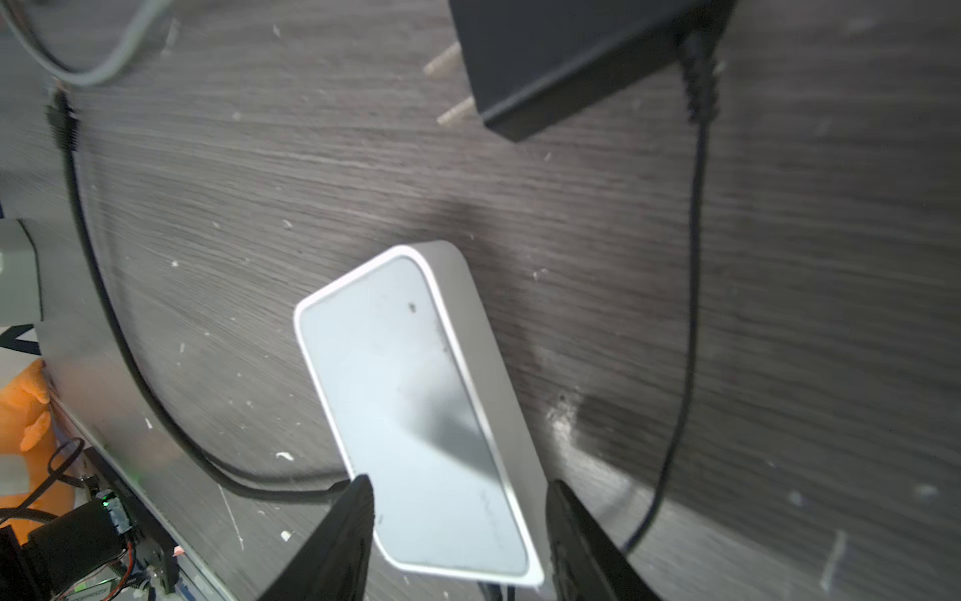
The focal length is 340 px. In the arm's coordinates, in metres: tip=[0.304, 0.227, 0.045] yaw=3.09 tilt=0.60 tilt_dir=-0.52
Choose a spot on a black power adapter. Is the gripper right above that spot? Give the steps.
Black power adapter: at (552, 55)
Where the gripper would land: (473, 474)
Offset right in the picture ≈ 0.020 m
Offset up in the picture ≈ 0.100 m
Picture right, in the arm's axes = (cos(yaw), sin(yaw)) = (cos(3.09), sin(3.09)) = (-0.999, 0.052)
Picture up, in the arm's axes = (-sin(yaw), cos(yaw)) = (-0.052, -0.999)
Move = offset right * picture right + offset up * picture up = 0.020 * (-0.999, 0.052) + 0.100 * (-0.052, -0.999) = (-0.025, -0.099) m
Goal = tip + move = (0.304, 0.227) + (-0.025, -0.099) = (0.279, 0.128) m
Distance to move = sqrt((-0.025)^2 + (-0.099)^2) = 0.102 m
Lined up (within 0.02 m)? 0.102 >= 0.02, so no
